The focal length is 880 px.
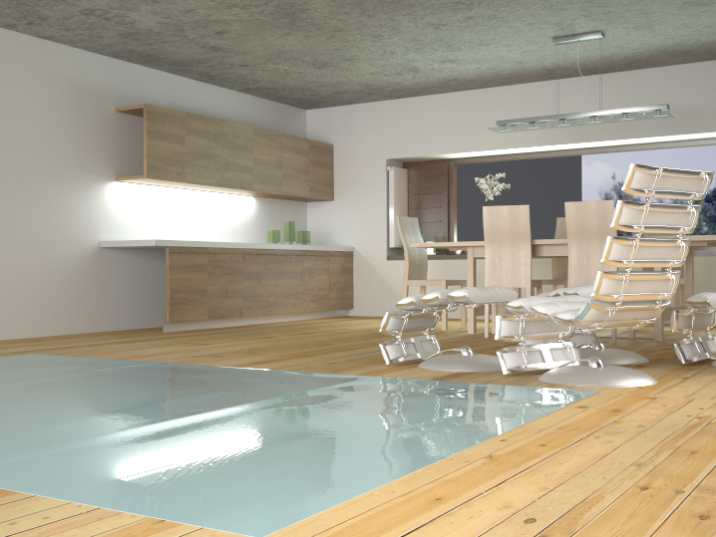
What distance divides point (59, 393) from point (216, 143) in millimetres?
5021

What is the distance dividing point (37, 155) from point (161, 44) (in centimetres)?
139

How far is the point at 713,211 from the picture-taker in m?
8.66

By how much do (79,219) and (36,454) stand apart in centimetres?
530

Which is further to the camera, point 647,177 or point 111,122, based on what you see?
point 111,122

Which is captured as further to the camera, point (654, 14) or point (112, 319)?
point (112, 319)

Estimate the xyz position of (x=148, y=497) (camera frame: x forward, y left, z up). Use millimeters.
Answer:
(2047, 490, -535)

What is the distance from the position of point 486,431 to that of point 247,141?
6529 millimetres

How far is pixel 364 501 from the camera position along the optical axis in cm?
201

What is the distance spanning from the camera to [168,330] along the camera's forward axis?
7.66 metres

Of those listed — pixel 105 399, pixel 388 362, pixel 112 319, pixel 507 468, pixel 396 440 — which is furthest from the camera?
pixel 112 319

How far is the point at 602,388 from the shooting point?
393cm

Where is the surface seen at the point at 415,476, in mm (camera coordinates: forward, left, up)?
(2256, -146, -532)

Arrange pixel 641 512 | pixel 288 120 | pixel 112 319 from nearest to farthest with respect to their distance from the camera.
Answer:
1. pixel 641 512
2. pixel 112 319
3. pixel 288 120

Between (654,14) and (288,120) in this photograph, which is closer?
(654,14)

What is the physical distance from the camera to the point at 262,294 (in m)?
8.73

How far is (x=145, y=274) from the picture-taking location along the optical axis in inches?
323

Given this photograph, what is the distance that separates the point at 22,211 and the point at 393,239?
4.28 m

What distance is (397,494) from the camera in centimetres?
208

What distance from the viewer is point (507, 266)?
6838 mm

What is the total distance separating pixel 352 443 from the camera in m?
2.68

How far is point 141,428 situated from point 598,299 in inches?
80.8

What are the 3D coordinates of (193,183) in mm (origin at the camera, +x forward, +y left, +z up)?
(8243, 1536, 793)
